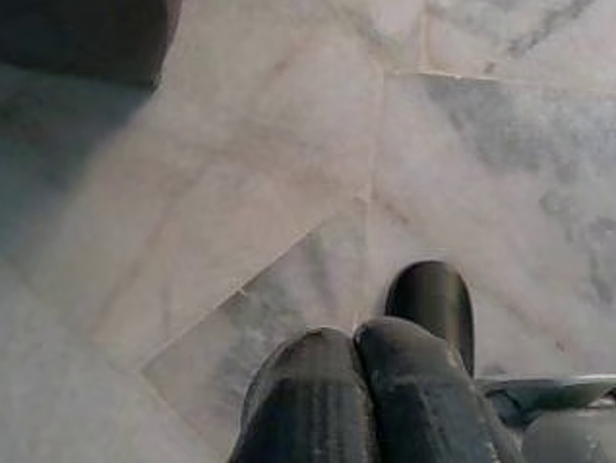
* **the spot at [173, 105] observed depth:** 657 mm
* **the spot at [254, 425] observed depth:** 74 mm
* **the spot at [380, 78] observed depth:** 656 mm
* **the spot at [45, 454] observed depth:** 635 mm
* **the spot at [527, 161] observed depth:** 648 mm
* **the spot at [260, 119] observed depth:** 655 mm
